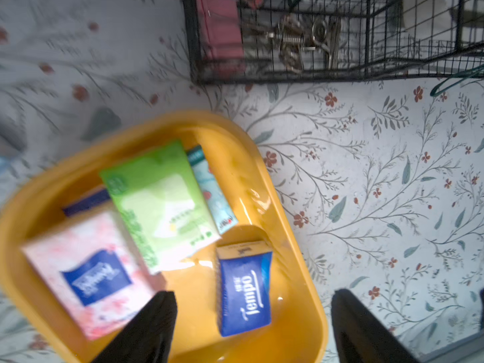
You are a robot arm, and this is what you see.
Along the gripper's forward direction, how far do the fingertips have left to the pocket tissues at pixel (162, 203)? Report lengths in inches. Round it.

2 inches

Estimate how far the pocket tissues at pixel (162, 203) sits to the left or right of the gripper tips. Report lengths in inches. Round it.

2 inches left

